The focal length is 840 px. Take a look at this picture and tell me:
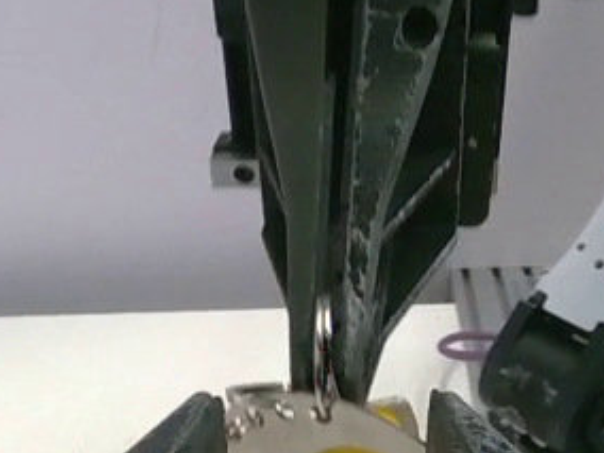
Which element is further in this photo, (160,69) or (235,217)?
(235,217)

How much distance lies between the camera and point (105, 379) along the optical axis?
694 mm

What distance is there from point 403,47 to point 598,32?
584 millimetres

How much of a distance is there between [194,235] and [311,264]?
64.3 centimetres

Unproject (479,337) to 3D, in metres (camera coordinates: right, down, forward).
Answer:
(0.152, 0.095, 0.704)

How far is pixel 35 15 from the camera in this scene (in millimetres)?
710

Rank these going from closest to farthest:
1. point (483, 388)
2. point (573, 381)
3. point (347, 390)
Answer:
point (347, 390), point (573, 381), point (483, 388)

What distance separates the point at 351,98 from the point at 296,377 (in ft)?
0.19

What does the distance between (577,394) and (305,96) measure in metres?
0.32

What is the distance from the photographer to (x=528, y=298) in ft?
1.60

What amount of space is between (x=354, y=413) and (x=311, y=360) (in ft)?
0.04

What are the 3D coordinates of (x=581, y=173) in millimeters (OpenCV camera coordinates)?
(256, -48, 763)

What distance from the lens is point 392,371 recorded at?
26.88 inches

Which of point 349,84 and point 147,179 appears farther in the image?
point 147,179

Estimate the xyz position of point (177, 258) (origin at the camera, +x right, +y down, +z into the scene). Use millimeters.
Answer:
(-120, 32, 813)

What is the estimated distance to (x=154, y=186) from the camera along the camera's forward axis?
779 mm

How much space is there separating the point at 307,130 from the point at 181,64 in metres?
0.57

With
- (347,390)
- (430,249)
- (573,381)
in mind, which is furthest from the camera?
(573,381)

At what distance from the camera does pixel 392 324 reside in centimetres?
19.2

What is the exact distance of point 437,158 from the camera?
20.4 cm

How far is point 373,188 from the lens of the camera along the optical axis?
0.17 meters

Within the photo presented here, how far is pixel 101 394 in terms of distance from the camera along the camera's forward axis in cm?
67.7
